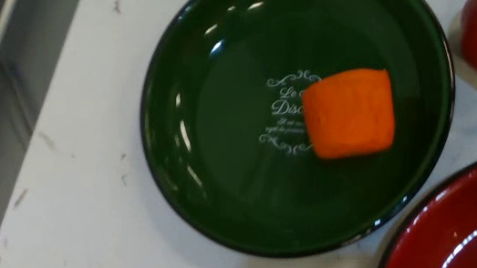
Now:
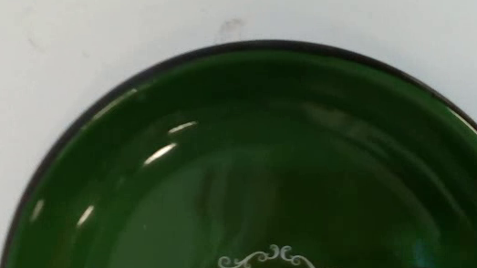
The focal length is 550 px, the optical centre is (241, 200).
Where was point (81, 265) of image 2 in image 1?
[188, 87]
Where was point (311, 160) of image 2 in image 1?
[322, 20]
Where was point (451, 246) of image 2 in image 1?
[400, 60]
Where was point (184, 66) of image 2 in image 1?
out of view
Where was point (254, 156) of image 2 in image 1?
[289, 20]
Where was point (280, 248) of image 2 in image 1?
[303, 71]
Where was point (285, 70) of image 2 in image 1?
out of view
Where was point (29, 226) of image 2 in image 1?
[162, 57]
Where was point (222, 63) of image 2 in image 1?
out of view
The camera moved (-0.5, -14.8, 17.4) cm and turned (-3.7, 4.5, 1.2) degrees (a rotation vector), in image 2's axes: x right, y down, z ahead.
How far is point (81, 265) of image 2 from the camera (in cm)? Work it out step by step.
Same point in image 1: (188, 87)
Lens distortion: small
Corrected for the turn = (188, 87) rotated by (3.7, -4.5, -1.2) degrees = (140, 50)
Parallax in y = 50 - 265 = -215 px
Pixels from centre = 50 - 200 = -150 px
Depth = (focal length × move down - pixels from centre × move ahead) / parallax = (550 × (-14.8) - (-150) × 17.4) / (-215) = (-8140 - (-2610)) / (-215) = -5530 / (-215) = 25.7 cm
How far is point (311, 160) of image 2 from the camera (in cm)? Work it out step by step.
Same point in image 1: (322, 20)
Lens distortion: small
Corrected for the turn = (322, 20) rotated by (3.7, -4.5, -1.2) degrees = (275, -20)
Parallax in y = -20 - 160 = -180 px
Pixels from centre = -20 - 200 = -220 px
Depth = (focal length × move down - pixels from centre × move ahead) / parallax = (550 × (-14.8) - (-220) × 17.4) / (-180) = (-8140 - (-3828)) / (-180) = -4312 / (-180) = 24.0 cm
